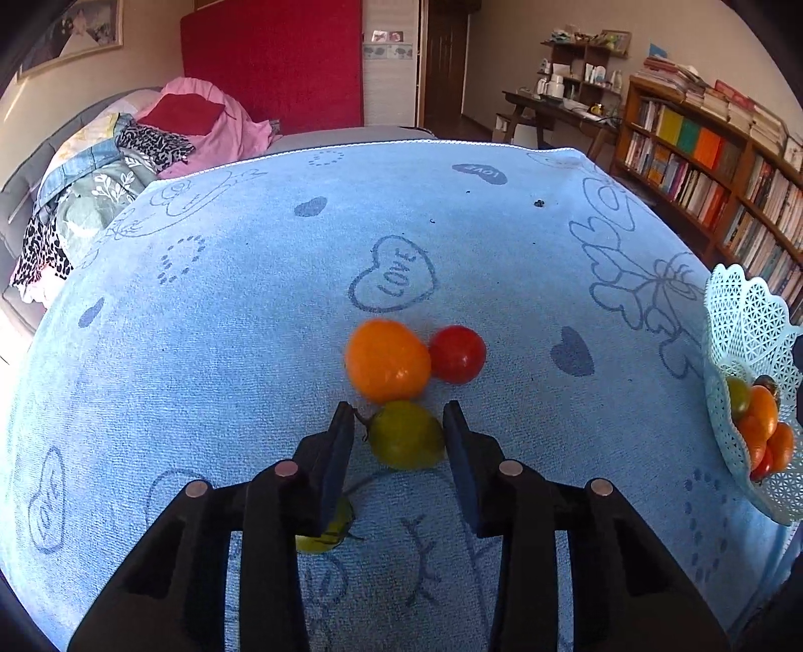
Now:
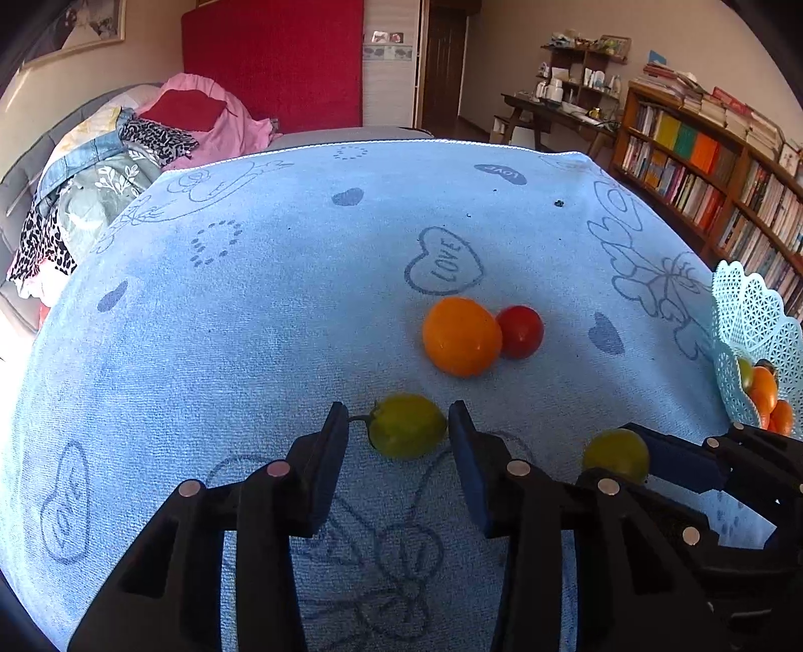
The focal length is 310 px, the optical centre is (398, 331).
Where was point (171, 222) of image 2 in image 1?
[147, 237]
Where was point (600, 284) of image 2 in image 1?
[575, 293]
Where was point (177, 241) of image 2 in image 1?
[149, 258]
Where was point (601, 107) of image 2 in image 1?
[604, 103]
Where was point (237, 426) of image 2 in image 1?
[176, 441]
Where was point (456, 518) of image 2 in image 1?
[363, 552]
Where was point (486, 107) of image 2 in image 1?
[488, 105]
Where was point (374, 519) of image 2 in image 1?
hidden
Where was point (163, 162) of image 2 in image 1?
[159, 168]
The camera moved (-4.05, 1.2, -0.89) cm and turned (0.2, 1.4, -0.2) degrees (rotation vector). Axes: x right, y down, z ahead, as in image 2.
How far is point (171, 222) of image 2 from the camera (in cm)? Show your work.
Same point in image 1: (147, 237)
Lens distortion: too large to triangulate
Depth ~ 24.2 cm
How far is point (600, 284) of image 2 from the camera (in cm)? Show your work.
Same point in image 1: (575, 293)
Lens distortion: too large to triangulate
Depth ~ 21.3 cm
